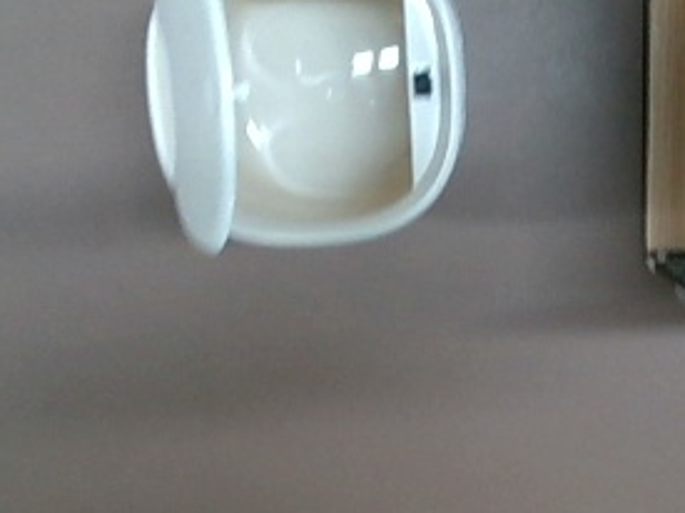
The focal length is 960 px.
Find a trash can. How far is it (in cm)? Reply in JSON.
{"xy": [330, 90], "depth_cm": 53.2}
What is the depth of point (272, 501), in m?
0.591
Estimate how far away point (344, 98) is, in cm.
53.3
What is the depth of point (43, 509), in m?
0.593
